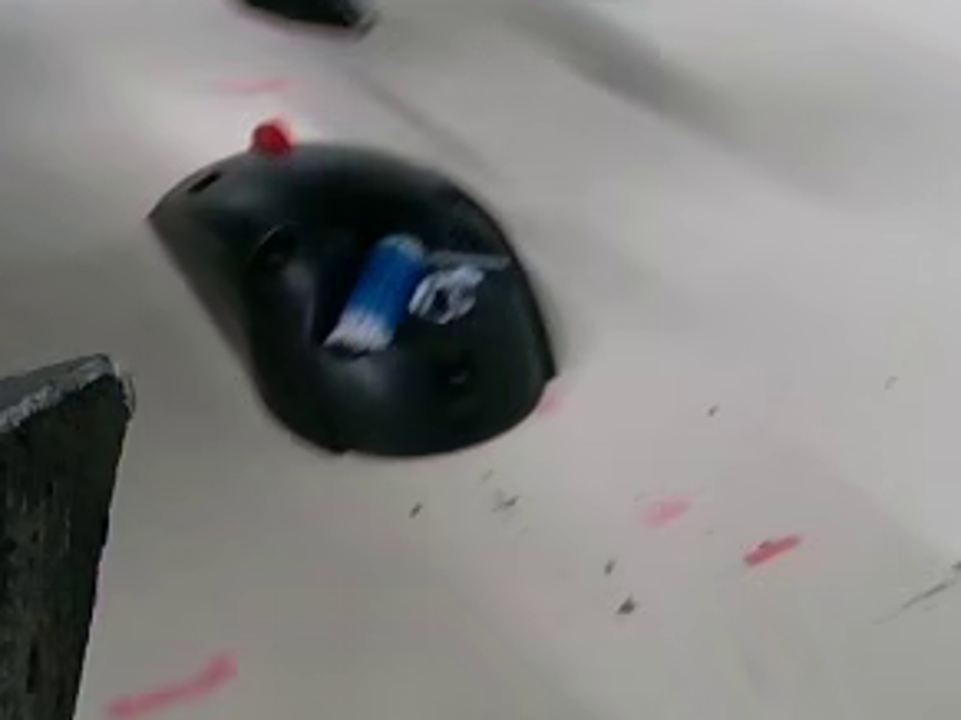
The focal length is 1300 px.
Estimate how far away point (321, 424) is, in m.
0.242
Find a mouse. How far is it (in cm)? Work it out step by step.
Position in the image: (275, 226)
Edge pixels: (247, 366), (487, 214)
Apparent size = √((487 - 247)² + (366 - 214)²) = 284 px
Actual size ≈ 5.8 cm
Distance = focal length · actual size / apparent size = 1300 · 5.8 / 284 = 26.5 cm
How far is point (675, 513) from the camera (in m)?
0.224
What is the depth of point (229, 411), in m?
0.254
